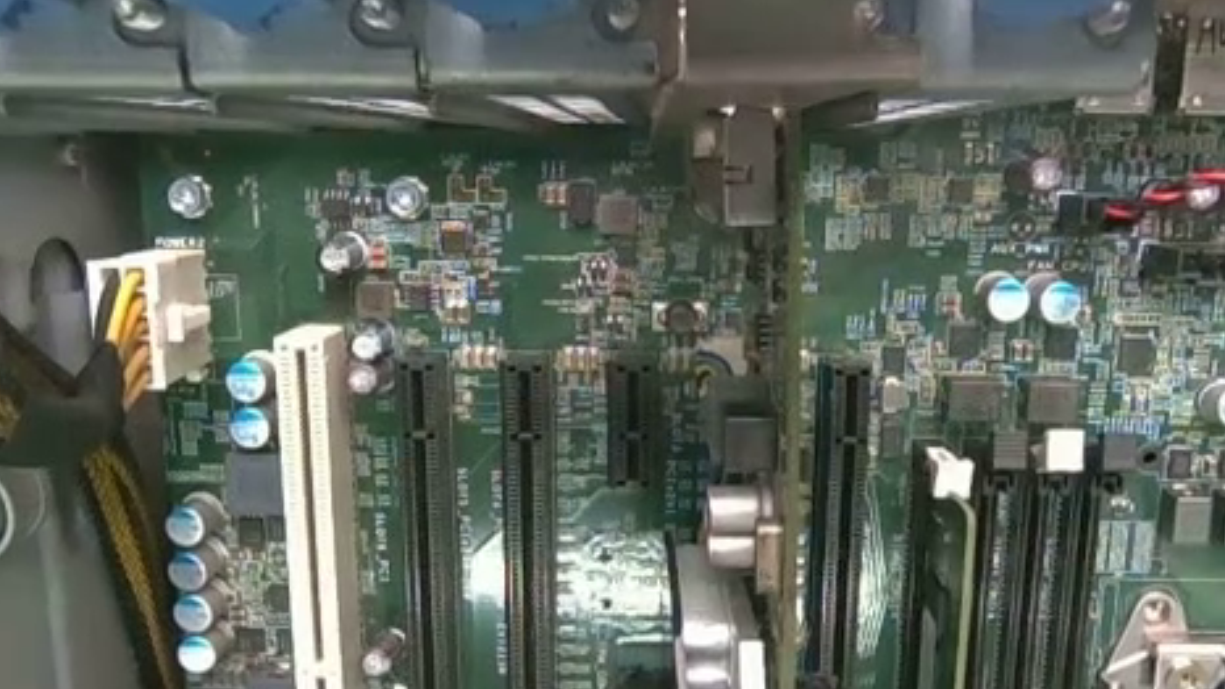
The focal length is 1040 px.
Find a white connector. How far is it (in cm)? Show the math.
Pixel: (174, 272)
Opposite edges: (143, 251), (158, 389)
Size in the image = sqrt((158 - 143)**2 + (389 - 251)**2) = 139 px
Physical size ~ 2.5 cm
Distance from the camera = focal length * physical size / size in the image = 1040 * 2.5 / 139 = 18.7 cm
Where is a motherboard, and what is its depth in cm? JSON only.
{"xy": [1150, 406], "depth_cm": 20.5}
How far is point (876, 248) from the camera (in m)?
0.20
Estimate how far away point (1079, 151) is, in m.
0.20
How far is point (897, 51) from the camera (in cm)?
8.8
